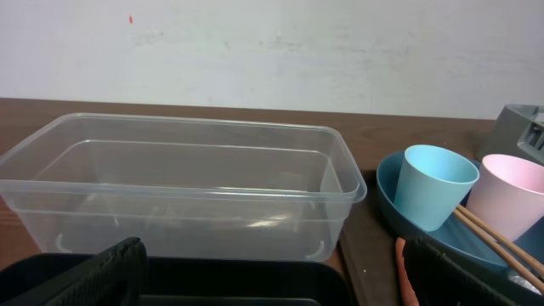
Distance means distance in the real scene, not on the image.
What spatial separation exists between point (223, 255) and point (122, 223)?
96mm

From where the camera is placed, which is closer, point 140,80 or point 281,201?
point 281,201

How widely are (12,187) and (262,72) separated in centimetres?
45.1

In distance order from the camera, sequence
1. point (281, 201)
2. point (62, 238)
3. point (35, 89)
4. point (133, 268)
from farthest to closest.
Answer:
1. point (35, 89)
2. point (62, 238)
3. point (281, 201)
4. point (133, 268)

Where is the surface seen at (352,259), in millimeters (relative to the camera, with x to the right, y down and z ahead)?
(82, 111, 288)

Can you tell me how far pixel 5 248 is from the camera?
0.883 ft

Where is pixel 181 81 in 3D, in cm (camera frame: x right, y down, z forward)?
(-19.3, -15.1, 57.4)

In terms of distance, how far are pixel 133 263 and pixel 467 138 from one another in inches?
25.84

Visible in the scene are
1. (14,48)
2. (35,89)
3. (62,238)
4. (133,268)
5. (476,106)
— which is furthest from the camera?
(476,106)

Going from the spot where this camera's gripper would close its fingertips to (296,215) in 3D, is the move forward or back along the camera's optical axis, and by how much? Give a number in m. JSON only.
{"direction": "forward", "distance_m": 0.143}

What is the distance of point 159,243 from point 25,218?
0.11 meters

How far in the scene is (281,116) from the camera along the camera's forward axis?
0.59 meters

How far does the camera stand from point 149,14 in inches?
19.97

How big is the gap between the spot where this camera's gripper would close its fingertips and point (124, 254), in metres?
0.05

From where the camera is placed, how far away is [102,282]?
2.99 inches

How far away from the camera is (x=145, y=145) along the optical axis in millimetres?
336

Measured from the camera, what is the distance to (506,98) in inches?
25.24

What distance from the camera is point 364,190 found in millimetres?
236

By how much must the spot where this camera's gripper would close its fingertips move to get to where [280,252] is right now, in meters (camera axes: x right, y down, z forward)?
(0.007, 0.064, 0.177)

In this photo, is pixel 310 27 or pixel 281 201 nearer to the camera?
pixel 281 201

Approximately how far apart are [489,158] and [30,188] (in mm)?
451

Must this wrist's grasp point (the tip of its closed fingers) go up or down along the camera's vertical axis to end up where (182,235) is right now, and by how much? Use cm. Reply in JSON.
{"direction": "down", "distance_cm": 4.1}

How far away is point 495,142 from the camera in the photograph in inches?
18.63

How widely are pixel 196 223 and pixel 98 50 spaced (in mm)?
480

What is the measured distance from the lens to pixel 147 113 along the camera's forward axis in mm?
557

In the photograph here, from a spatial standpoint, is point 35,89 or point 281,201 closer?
point 281,201

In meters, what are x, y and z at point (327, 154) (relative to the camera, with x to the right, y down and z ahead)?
(0.065, 0.001, 0.337)
